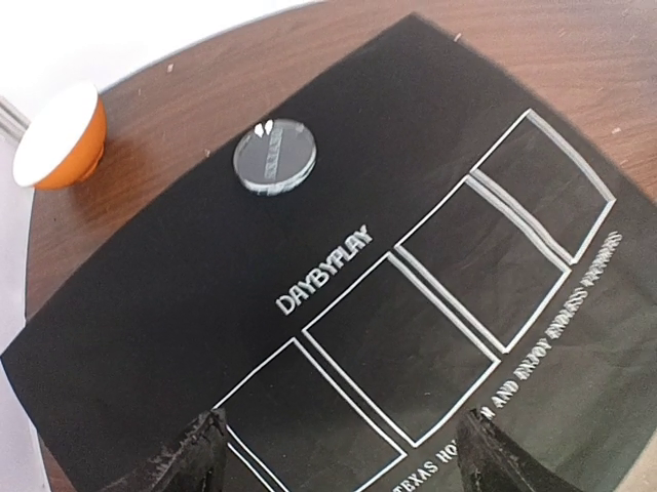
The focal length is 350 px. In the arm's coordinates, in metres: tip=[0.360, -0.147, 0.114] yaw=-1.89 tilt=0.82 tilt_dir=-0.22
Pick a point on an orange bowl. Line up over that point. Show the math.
Orange bowl: pixel (60, 149)
Going straight down, the gripper lands at: (361, 411)
Error right in the picture: about -0.252 m
Error up in the picture: about 0.184 m
Picture right, in the arm's axes = (cos(yaw), sin(yaw)) = (cos(-1.89), sin(-1.89)) = (-0.314, -0.949)
Picture up, in the arm's axes = (-sin(yaw), cos(yaw)) = (0.949, -0.314)
Move = error right * picture right + error up * picture up = -0.252 * (-0.314, -0.949) + 0.184 * (0.949, -0.314) = (0.254, 0.181) m
Target = tip + move = (0.360, -0.147) + (0.254, 0.181) = (0.614, 0.034) m
Length of the move = sqrt(0.254^2 + 0.181^2) = 0.312 m
Lined up before moving (within 0.02 m)? 0.312 >= 0.02, so no
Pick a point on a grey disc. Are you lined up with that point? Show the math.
Grey disc: pixel (274, 156)
Going straight down, the gripper lands at: (361, 411)
Error right in the picture: about -0.056 m
Error up in the picture: about 0.168 m
Picture right, in the arm's axes = (cos(yaw), sin(yaw)) = (cos(-1.89), sin(-1.89)) = (-0.314, -0.949)
Picture up, in the arm's axes = (-sin(yaw), cos(yaw)) = (0.949, -0.314)
Move = error right * picture right + error up * picture up = -0.056 * (-0.314, -0.949) + 0.168 * (0.949, -0.314) = (0.177, 0.000) m
Target = tip + move = (0.360, -0.147) + (0.177, 0.000) = (0.537, -0.147) m
Length of the move = sqrt(0.177^2 + 0.000^2) = 0.177 m
Lined up (within 0.02 m)? 0.177 >= 0.02, so no
